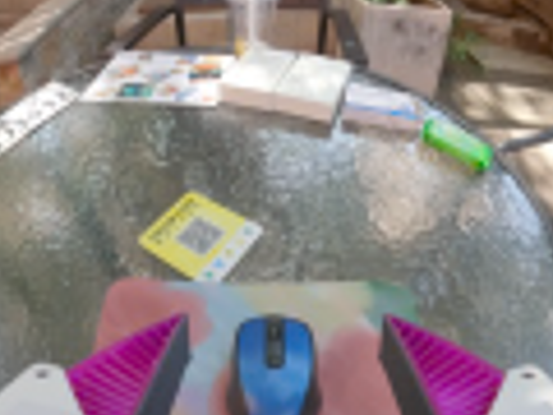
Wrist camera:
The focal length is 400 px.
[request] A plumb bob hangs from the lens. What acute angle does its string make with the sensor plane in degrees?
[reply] 48°.
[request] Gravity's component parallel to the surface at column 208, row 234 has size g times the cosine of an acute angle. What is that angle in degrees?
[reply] 89°.
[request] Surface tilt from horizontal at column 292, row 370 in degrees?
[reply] 9°.
